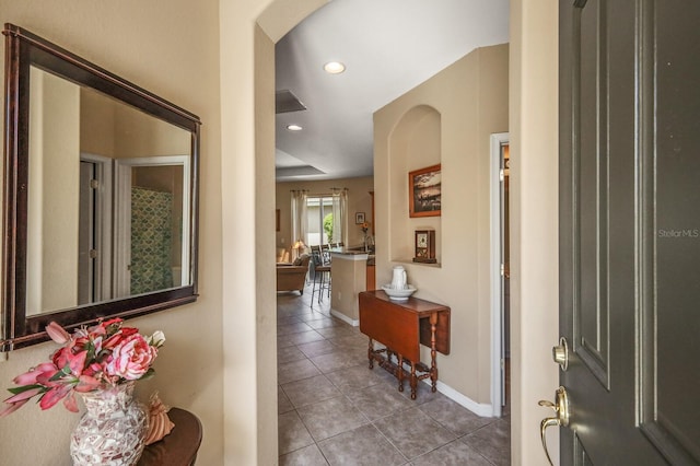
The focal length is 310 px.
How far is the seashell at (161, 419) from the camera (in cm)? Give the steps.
Endpoints: (157, 392), (153, 443)
True span ≈ 17.1 cm
Span in pixels = √((157 − 153)² + (443 − 392)²) = 51 px
Distance = focal length × true span / span in pixels = 310 × 17.1 / 51 = 103.9 cm
